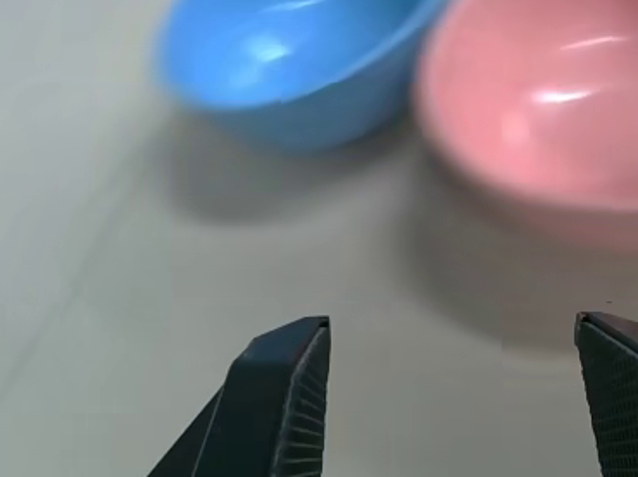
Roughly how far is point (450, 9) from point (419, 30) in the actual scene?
around 16mm
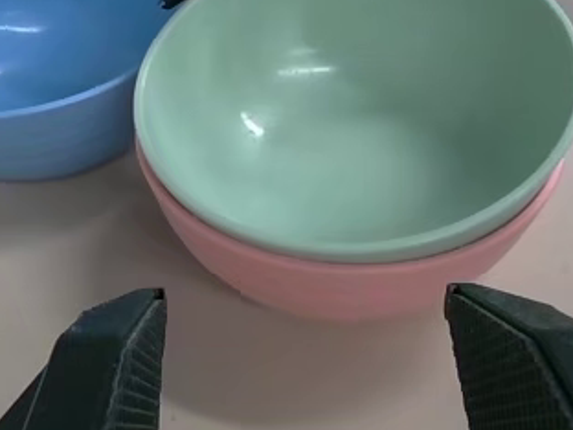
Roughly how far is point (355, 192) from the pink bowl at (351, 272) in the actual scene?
around 74mm
